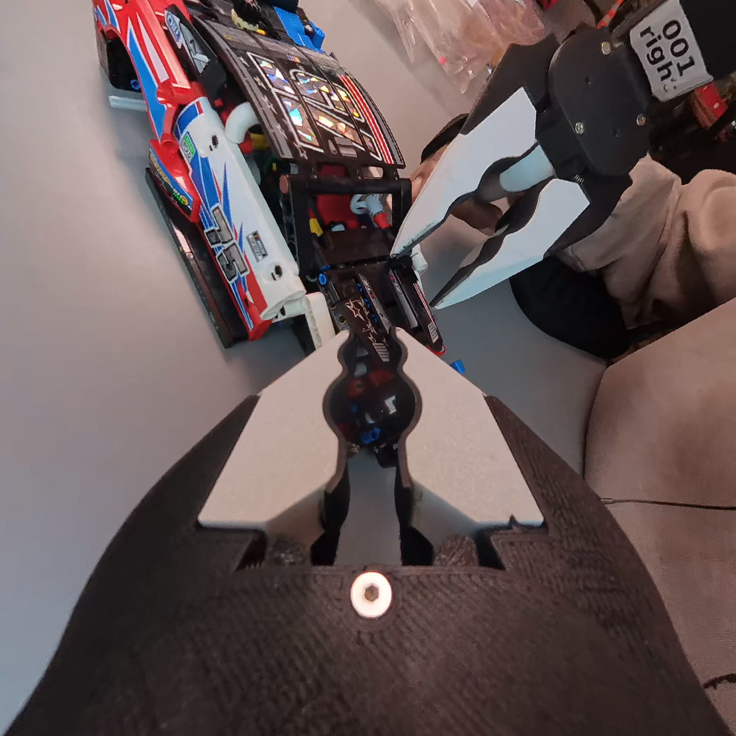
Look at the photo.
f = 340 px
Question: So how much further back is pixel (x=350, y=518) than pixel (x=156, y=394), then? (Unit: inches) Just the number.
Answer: 0.9

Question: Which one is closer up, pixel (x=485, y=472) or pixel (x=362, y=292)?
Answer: pixel (x=485, y=472)

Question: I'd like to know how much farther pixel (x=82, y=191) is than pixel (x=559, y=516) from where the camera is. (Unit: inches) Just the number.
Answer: 3.5

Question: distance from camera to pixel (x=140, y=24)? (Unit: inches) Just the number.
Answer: 5.7

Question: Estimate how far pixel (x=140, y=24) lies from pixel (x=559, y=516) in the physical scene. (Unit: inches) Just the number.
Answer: 9.2

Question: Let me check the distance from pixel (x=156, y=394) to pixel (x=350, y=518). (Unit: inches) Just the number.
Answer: 4.1

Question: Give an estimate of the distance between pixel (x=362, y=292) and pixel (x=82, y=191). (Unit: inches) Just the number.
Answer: 5.3

